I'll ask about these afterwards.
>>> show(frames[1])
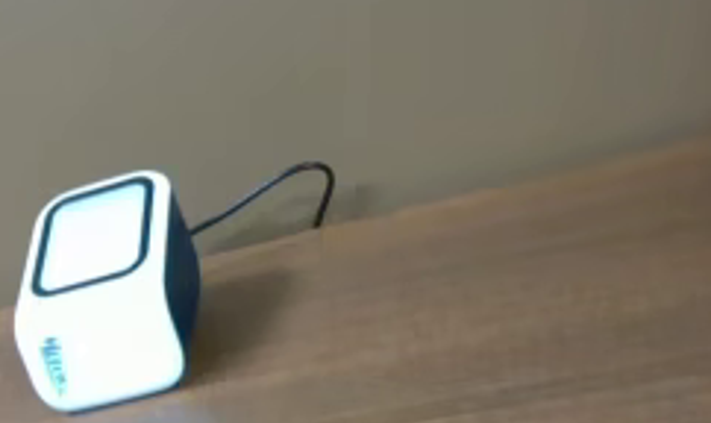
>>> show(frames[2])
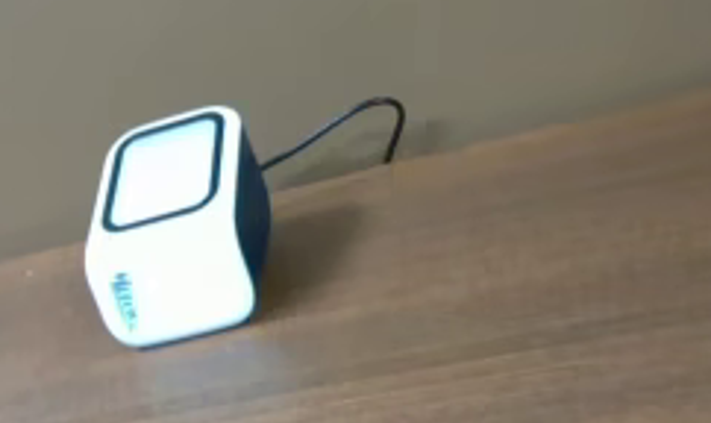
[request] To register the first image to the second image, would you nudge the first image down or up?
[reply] up
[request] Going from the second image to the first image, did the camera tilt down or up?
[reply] up
